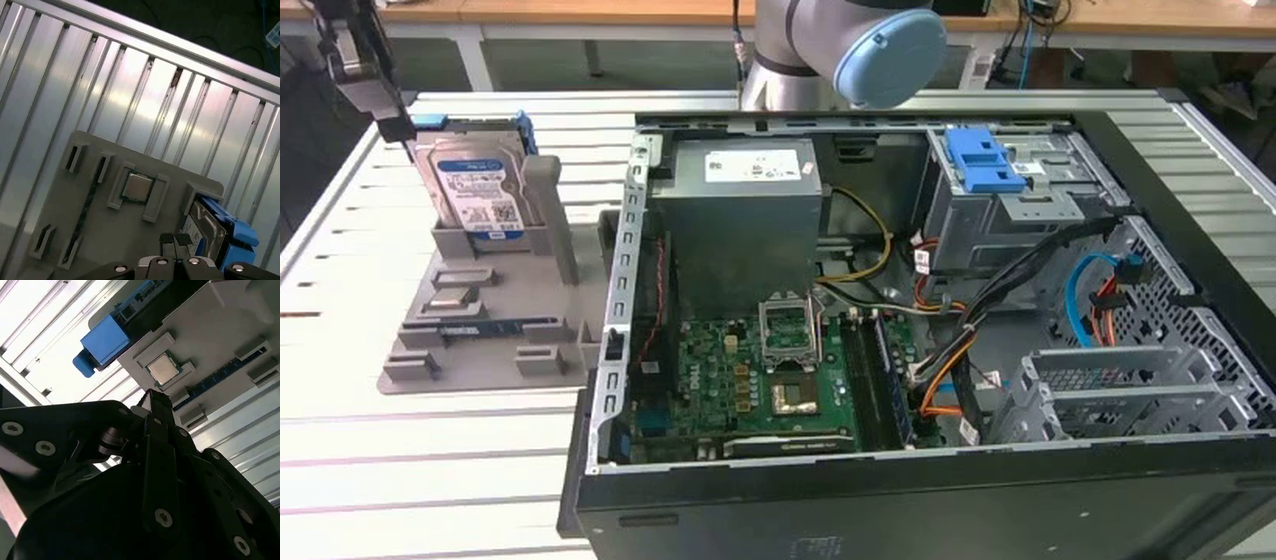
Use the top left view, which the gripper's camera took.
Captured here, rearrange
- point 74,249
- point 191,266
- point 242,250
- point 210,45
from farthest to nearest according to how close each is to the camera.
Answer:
point 210,45 → point 74,249 → point 242,250 → point 191,266

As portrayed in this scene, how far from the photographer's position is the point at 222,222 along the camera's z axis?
0.19 metres

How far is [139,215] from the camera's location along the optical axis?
319mm

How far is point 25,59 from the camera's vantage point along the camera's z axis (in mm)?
341

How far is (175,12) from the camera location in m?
1.17

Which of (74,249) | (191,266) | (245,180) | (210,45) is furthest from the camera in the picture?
(210,45)

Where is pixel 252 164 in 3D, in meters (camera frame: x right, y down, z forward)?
(0.150, 0.032, 0.326)

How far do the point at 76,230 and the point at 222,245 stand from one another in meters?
0.19

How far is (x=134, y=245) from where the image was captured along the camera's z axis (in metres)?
0.32

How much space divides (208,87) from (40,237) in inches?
11.12

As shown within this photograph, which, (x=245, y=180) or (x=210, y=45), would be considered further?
(x=210, y=45)

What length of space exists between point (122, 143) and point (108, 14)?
6.69 inches

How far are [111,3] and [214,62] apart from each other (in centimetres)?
104.1

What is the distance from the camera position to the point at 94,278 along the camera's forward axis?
0.11 meters

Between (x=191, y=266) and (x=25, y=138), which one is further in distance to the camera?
(x=25, y=138)

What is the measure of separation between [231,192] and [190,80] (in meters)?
0.16

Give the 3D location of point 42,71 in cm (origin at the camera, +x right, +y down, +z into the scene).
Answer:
(-12.7, -8.9, 33.9)

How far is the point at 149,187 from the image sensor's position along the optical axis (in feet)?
1.03

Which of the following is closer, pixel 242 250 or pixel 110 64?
pixel 242 250

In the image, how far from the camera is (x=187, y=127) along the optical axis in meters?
0.33

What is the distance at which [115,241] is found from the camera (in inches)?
12.60

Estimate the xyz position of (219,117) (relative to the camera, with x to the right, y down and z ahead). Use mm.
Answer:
(106, -30, 329)

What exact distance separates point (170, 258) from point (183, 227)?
0.17m
